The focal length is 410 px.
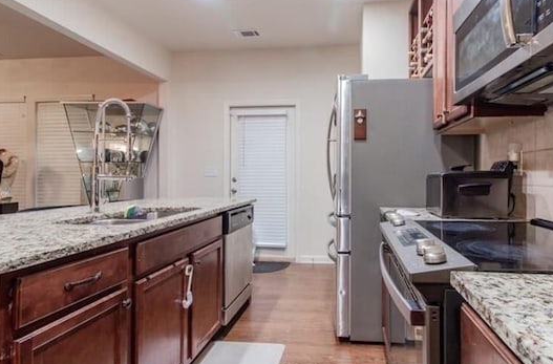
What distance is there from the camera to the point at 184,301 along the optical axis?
201 cm

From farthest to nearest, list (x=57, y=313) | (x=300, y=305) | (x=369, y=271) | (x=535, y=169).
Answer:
(x=300, y=305), (x=369, y=271), (x=535, y=169), (x=57, y=313)

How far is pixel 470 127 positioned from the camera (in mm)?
2250

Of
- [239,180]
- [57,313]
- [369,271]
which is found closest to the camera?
[57,313]

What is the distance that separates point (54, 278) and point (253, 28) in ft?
12.9

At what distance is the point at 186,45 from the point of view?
5104 millimetres

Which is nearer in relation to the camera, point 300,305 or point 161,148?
point 300,305

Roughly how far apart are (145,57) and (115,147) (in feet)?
3.84

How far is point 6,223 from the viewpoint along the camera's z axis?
168 cm

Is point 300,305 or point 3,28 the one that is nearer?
point 300,305

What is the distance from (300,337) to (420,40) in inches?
88.7

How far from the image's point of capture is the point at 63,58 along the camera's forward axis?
5585mm

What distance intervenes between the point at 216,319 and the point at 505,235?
69.0 inches

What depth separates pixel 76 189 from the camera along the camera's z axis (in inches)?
221

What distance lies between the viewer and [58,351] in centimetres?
115

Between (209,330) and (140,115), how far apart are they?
337 centimetres

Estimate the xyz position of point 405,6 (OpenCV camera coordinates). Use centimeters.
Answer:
(120, -163, 379)

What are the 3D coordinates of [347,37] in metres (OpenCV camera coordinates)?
(0.84, -1.69, 4.77)

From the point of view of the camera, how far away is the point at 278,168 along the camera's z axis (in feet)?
17.3

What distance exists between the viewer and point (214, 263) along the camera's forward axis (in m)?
2.50

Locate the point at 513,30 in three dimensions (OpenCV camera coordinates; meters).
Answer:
(0.61, -0.39, 1.04)

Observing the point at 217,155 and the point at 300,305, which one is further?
the point at 217,155

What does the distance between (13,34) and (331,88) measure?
144 inches
